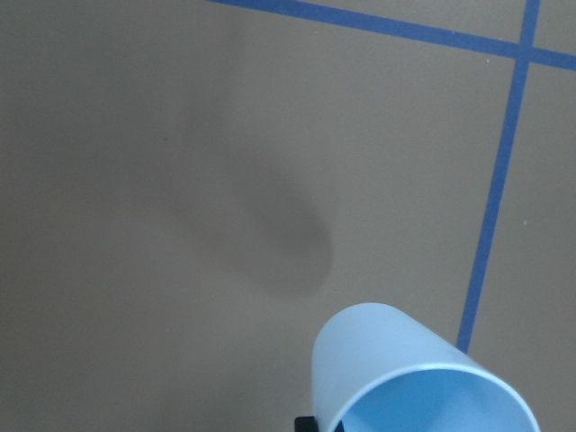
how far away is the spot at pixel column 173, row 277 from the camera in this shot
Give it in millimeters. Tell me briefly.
From the lens, the spot at pixel column 173, row 277 is about 279 mm away.
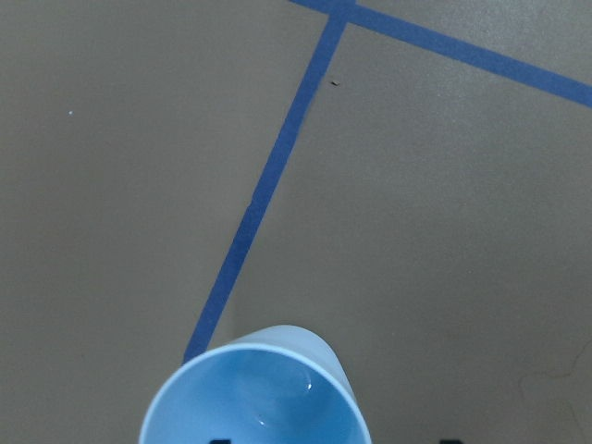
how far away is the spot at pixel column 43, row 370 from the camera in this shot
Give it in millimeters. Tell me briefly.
From the lens, the spot at pixel column 43, row 370 is about 234 mm away.
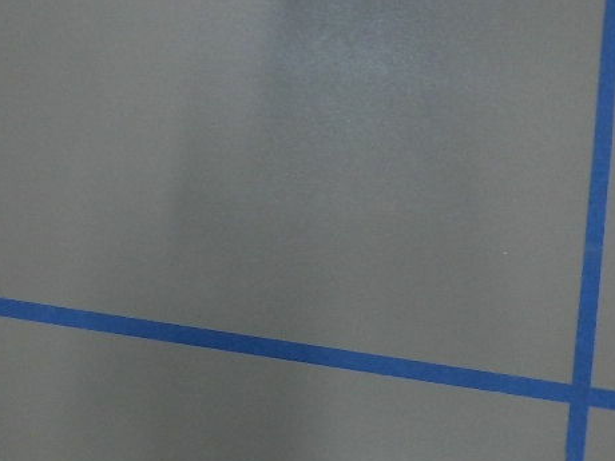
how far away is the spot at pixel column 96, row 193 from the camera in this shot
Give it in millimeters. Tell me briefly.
From the lens, the spot at pixel column 96, row 193 is about 340 mm away.
